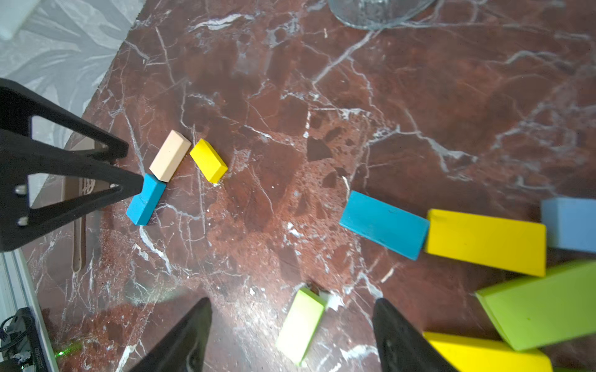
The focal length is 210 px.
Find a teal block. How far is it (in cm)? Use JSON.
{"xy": [383, 224], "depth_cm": 16.3}
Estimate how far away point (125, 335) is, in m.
0.263
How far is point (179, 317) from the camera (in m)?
0.237
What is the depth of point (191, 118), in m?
0.290
